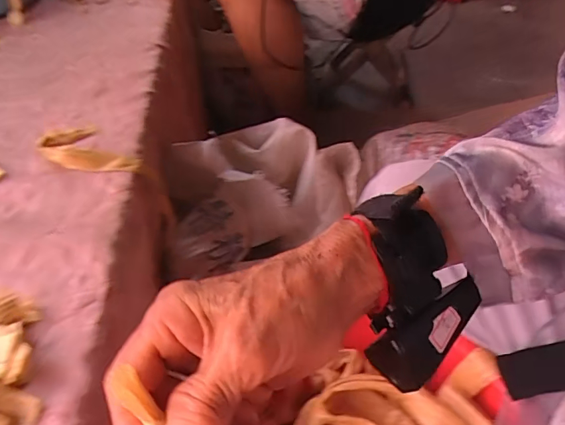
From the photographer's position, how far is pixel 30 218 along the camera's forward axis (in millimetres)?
412

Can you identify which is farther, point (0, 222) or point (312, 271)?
point (0, 222)

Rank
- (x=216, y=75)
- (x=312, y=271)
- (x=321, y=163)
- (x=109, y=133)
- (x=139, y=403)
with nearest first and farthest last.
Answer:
(x=139, y=403) < (x=312, y=271) < (x=109, y=133) < (x=321, y=163) < (x=216, y=75)

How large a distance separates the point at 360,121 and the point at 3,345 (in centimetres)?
104.8

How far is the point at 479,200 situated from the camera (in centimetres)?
22.7

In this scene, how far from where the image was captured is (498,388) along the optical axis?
1.237 ft

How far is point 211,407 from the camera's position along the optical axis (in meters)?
0.167

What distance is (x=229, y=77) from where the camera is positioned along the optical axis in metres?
1.005

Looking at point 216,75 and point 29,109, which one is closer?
point 29,109

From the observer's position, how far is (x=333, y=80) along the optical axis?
1.219 metres

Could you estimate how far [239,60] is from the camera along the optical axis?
0.936 metres

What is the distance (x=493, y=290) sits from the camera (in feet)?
0.864

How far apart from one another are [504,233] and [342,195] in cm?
45.2

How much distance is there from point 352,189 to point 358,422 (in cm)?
34.2

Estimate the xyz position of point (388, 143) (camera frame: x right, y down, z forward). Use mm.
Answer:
(182, -118, 756)

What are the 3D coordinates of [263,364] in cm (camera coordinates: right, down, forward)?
(-0.7, 5.9, 17.1)

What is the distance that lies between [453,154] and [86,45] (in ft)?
1.972

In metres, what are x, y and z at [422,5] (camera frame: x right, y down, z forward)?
(0.306, -0.450, 0.957)

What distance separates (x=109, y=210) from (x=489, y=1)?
67.07 inches

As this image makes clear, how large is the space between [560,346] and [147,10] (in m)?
0.753

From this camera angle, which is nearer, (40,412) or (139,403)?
(139,403)

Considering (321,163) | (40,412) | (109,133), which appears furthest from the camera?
(321,163)

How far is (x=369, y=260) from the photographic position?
0.208 m
